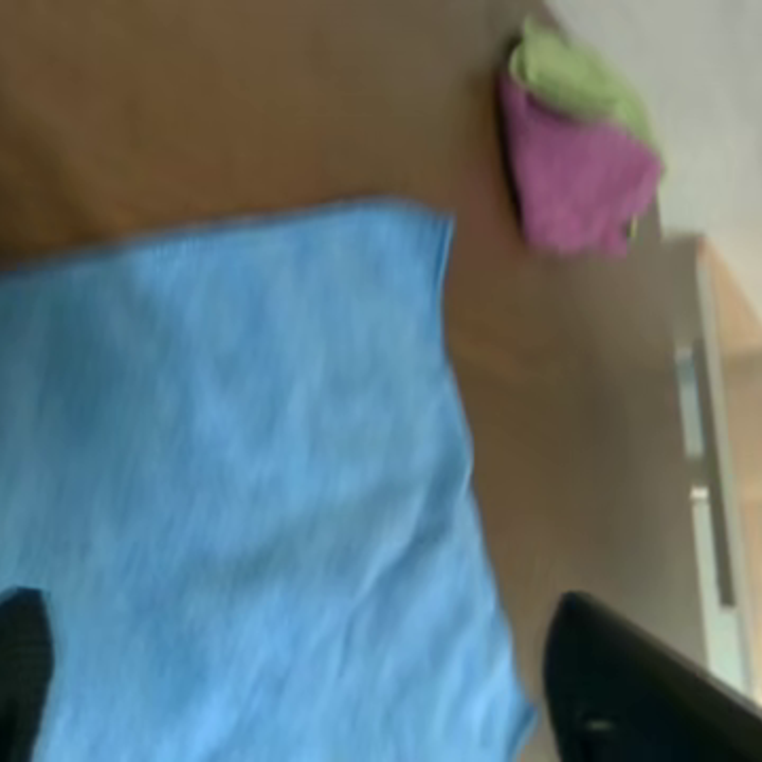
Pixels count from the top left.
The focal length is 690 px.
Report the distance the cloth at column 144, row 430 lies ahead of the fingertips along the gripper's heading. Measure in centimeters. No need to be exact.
11 cm
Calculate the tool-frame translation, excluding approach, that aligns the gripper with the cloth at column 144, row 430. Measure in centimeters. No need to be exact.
Left by 4 cm / down by 3 cm
